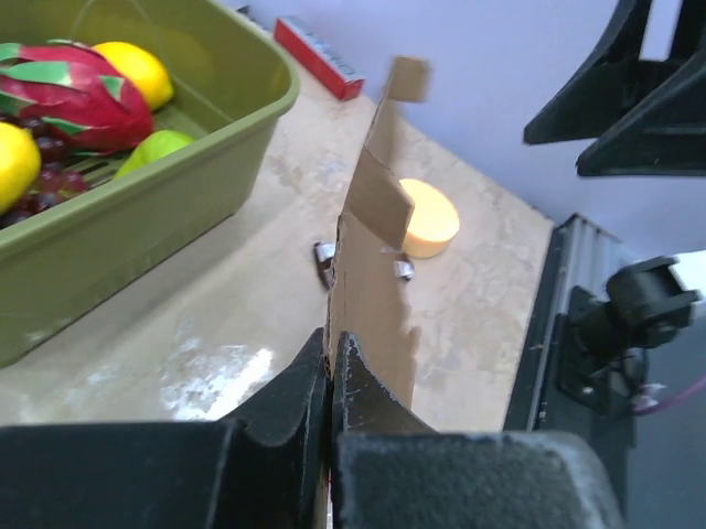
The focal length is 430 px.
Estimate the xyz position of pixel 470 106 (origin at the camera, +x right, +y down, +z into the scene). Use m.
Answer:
(0.192, -0.282, 0.747)

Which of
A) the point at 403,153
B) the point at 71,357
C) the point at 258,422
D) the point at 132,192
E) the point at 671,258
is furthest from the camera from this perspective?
the point at 403,153

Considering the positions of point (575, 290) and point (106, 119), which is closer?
point (106, 119)

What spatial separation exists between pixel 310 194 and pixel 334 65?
0.911 ft

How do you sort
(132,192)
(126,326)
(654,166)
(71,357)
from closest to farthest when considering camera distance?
(654,166) < (132,192) < (71,357) < (126,326)

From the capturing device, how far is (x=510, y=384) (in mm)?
503

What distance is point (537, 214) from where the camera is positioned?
2.469ft

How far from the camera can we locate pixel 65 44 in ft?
1.283

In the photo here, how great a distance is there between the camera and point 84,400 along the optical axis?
0.332 metres

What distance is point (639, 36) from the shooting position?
0.901ft

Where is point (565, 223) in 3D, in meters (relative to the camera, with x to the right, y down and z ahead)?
(0.376, -0.083, 0.784)

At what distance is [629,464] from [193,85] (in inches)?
26.13

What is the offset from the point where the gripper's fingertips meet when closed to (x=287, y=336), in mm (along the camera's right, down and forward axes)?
(-65, 44, 283)

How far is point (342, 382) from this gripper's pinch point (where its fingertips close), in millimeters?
53

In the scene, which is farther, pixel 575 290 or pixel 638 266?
pixel 575 290

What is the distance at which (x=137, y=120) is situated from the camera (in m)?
0.423

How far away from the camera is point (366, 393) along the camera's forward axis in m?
0.090

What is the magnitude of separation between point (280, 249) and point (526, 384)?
337 mm

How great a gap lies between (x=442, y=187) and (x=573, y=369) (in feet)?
1.068

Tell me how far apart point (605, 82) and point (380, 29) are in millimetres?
556

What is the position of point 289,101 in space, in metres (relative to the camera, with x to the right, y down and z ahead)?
(-0.061, -0.145, 0.374)

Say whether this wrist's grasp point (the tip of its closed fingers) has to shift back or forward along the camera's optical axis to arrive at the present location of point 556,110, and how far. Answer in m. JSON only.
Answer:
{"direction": "forward", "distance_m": 0.150}

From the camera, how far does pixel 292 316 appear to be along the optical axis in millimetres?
446

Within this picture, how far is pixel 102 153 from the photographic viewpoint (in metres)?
0.436

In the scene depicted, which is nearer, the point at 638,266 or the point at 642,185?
the point at 638,266

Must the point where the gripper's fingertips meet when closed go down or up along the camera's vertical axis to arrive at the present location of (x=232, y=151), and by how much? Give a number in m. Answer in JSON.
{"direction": "up", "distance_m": 0.122}

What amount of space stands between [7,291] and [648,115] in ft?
1.209
